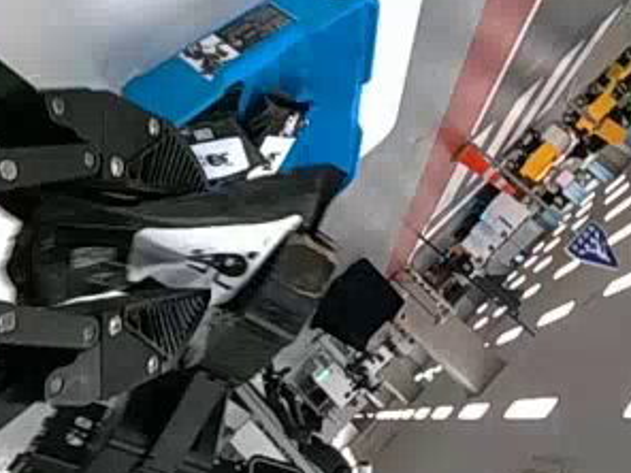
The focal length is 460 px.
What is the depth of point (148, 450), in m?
0.220
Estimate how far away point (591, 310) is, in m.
5.599
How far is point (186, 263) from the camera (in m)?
0.176
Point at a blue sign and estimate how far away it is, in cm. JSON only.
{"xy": [591, 246], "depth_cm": 424.6}
